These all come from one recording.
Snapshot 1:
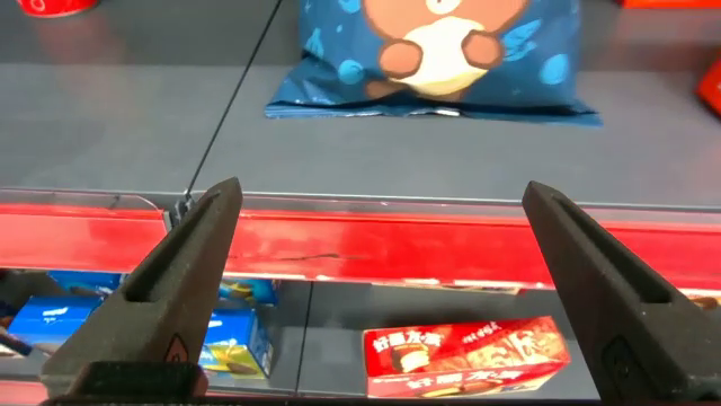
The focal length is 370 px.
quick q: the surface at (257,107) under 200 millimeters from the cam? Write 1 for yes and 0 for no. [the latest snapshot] 0
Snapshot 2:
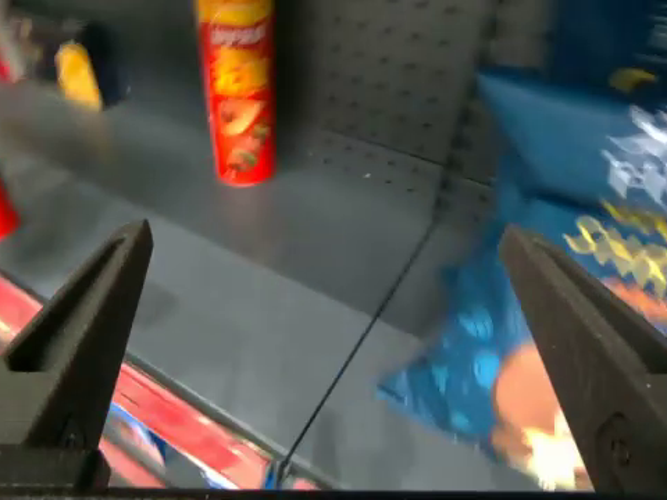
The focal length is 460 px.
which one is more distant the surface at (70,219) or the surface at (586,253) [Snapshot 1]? the surface at (70,219)
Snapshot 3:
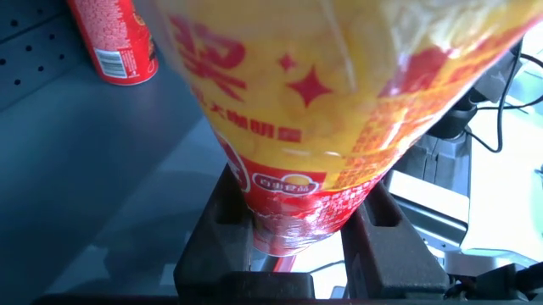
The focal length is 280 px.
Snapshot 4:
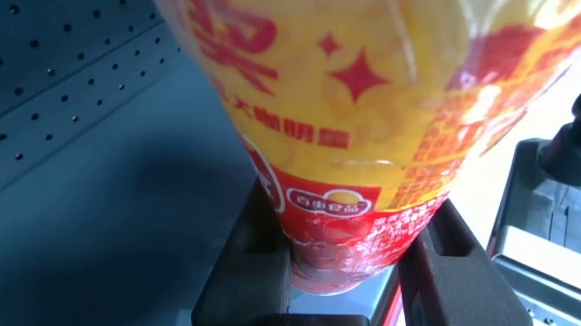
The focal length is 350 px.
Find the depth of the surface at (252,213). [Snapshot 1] approx. 207 millimeters
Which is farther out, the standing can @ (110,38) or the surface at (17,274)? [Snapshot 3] the standing can @ (110,38)
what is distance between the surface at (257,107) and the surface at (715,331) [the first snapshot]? approx. 244 millimeters
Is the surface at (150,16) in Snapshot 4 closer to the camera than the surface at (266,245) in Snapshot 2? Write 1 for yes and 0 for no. 1
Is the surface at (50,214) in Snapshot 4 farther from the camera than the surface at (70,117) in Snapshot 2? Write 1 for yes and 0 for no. 0
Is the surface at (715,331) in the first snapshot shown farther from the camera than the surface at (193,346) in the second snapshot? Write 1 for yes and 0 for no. 0
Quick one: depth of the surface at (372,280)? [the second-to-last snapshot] approx. 71 millimeters
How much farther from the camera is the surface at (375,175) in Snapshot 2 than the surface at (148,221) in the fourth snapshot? 205 millimeters
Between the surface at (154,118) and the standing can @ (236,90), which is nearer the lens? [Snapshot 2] the standing can @ (236,90)
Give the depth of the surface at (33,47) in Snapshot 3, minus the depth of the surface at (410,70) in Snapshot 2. -138 millimeters
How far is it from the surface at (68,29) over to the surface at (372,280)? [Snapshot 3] approx. 346 millimeters
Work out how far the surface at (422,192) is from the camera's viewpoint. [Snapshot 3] approx. 440 millimeters
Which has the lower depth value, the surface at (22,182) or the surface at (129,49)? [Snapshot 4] the surface at (22,182)
